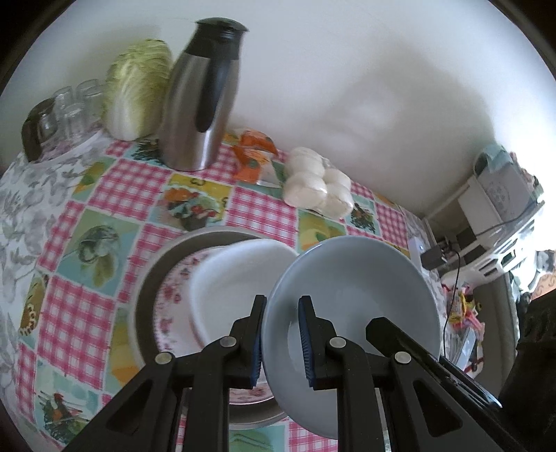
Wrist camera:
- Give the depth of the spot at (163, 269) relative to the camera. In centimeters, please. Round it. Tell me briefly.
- Looks like 20 cm.
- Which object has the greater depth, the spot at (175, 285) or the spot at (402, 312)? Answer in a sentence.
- The more distant is the spot at (175, 285).
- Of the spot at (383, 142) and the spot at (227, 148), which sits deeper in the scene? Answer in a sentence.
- It would be the spot at (383, 142).
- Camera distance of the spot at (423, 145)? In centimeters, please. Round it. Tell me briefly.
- Estimated at 48 cm.
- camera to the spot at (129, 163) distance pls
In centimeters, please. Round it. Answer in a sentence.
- The depth is 30 cm.
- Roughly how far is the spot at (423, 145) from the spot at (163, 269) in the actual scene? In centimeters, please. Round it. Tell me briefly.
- Straight line: 69 cm.
